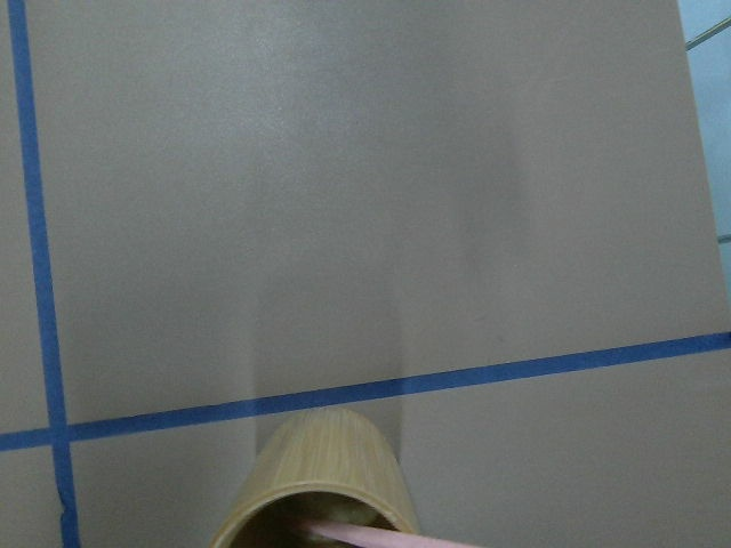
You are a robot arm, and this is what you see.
> At what distance from the camera does pixel [259, 201] appear, in centimeters? Use a full sentence.
From where the picture was taken, pixel [259, 201] is about 31.5 centimetres away.
> What distance separates pixel [94, 40] from pixel [452, 65], in centimeters? Use a full sentence.
Measured point to point, pixel [94, 40] and pixel [452, 65] are 21.7 centimetres apart.
> distance from camera to pixel [514, 251], in centimeters? Use a full sentence.
Relative to the camera, pixel [514, 251] sits at a depth of 32.0 centimetres.
> Does pixel [278, 341] fall at a range of less than 70 centimetres from the camera? Return a boolean.
true
> Say how far pixel [278, 341] is from pixel [259, 201]. Measure in centimeters. Use a full sentence.
The 3D distance between pixel [278, 341] and pixel [259, 201] comes to 8.4 centimetres.
> What distance is pixel [33, 518] from the camera at, in centimeters? Use a full sentence.
Pixel [33, 518] lies at roughly 30.2 centimetres from the camera.
> How far away does pixel [452, 65] sit from the point where this was shot, in centimeters? Use a full sentence.
Along the camera's viewing axis, pixel [452, 65] is 32.4 centimetres out.
> I'd like to know the distance between pixel [33, 518] and pixel [706, 359]. Measure in centimeters. Use a full sentence.
Between pixel [33, 518] and pixel [706, 359], the distance is 40.9 centimetres.
